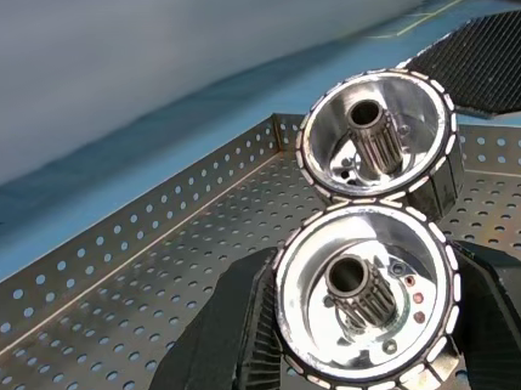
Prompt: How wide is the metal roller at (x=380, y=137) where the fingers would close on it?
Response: Approximately 35 mm

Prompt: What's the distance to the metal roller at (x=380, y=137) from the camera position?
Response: Approximately 99 mm

